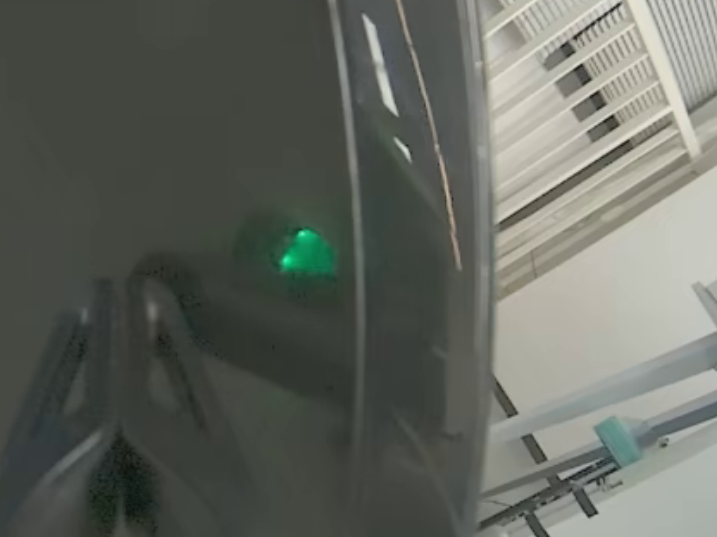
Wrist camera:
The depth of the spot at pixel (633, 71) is 2.43 m.
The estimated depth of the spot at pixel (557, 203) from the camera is 2.79 m.
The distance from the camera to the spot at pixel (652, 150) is 2.76 m.
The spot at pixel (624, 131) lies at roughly 2.67 m from the camera.
